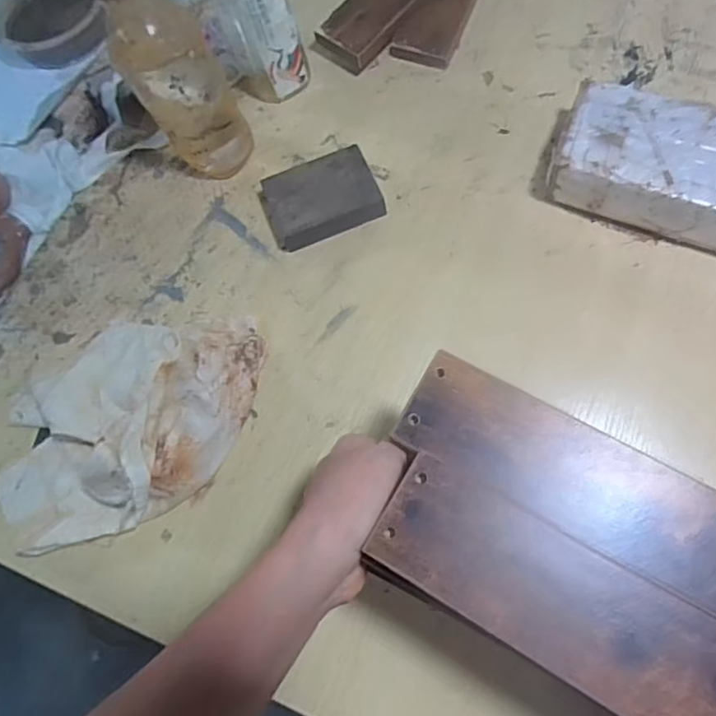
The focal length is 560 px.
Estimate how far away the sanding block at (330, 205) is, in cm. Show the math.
Edge pixels: (266, 219), (373, 176)
Actual size ≈ 10.8 cm
Size in pixels = sqrt((373 - 266)^2 + (219 - 176)^2) = 115 px
Depth = focal length * actual size / size in pixels = 560 * 10.8 / 115 = 52.6 cm
